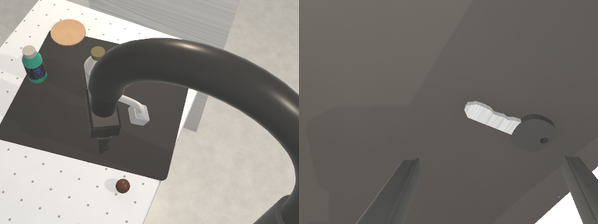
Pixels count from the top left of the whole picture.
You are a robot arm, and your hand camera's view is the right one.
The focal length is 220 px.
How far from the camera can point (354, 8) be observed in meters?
0.080

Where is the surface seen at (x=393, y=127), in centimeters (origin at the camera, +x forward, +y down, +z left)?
(11.2, 0.7, 2.4)

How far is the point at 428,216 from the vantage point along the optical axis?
15.7 cm

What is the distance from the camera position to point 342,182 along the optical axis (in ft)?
0.473

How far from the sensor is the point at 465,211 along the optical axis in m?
0.149

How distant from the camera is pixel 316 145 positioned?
127mm

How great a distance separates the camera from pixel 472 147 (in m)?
0.113

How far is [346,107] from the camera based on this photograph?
10.8 cm

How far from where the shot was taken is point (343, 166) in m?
0.135

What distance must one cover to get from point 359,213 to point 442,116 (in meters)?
0.103

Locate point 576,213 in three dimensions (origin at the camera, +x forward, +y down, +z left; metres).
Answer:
(0.141, 0.069, -0.087)
